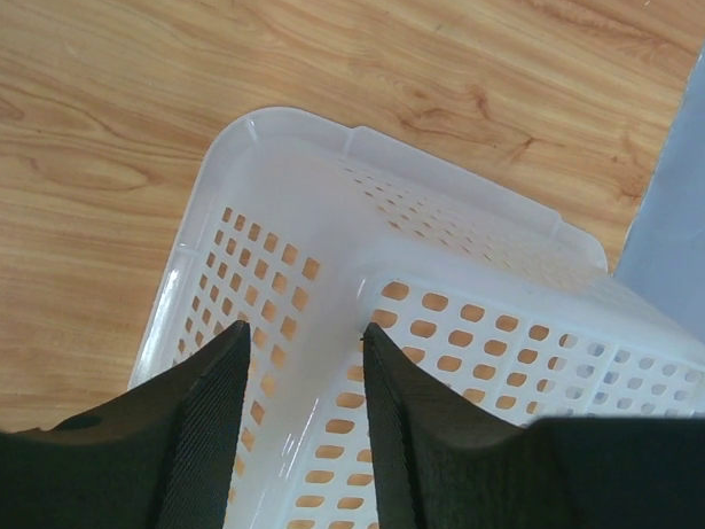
pixel x=17, y=203 depth value - 19.1 centimetres
more distant of pixel x=549, y=51 / pixel x=216, y=296 - pixel x=549, y=51
pixel x=484, y=86 camera distance - 25.8 centimetres
Euclidean pixel x=314, y=401–pixel x=484, y=86 - 18.9 centimetres
distance camera to pixel x=492, y=91 - 26.1 centimetres
